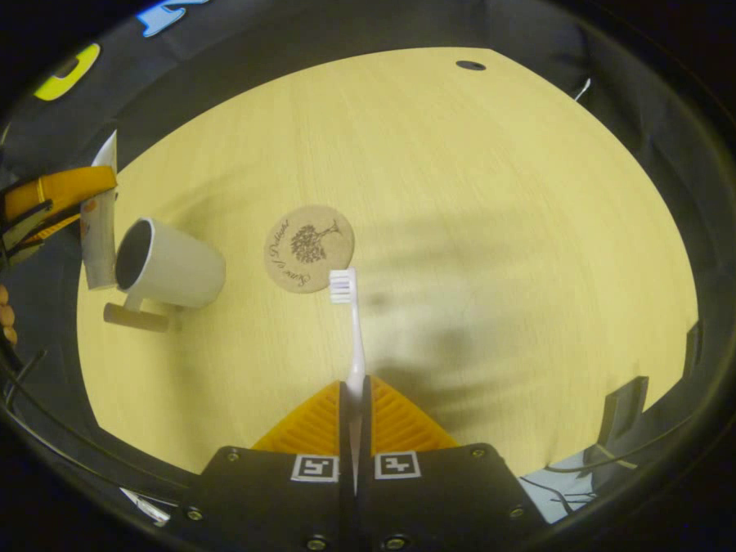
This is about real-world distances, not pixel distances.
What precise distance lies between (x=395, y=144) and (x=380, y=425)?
1.003ft

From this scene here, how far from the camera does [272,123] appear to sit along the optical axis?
344mm

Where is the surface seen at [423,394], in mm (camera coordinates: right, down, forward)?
(48, 109, 200)

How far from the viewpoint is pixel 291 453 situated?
0.073 m

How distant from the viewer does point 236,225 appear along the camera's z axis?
0.287m

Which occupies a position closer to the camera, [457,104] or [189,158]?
[457,104]

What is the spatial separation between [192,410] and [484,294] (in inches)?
13.50

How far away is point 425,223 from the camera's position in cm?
24.3

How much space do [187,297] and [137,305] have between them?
0.057m

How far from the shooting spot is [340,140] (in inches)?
11.72

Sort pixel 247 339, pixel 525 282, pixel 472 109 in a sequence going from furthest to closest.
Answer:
1. pixel 472 109
2. pixel 247 339
3. pixel 525 282

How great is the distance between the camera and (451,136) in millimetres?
267

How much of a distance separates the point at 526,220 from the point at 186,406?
0.436 meters

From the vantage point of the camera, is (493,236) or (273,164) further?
(273,164)

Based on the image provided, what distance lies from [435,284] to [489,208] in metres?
0.102

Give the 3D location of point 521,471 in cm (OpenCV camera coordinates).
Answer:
(15.4, 20.2, 15.5)

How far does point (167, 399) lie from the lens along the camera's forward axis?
9.30 inches

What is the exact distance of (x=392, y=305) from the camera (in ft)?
0.744

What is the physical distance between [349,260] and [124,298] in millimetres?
387

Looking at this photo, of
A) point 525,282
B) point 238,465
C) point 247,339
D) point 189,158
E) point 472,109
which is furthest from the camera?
point 189,158

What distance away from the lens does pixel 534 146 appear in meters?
0.244

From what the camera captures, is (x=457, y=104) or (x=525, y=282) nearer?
(x=525, y=282)

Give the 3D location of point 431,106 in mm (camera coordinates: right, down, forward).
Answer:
(90, -260, 289)
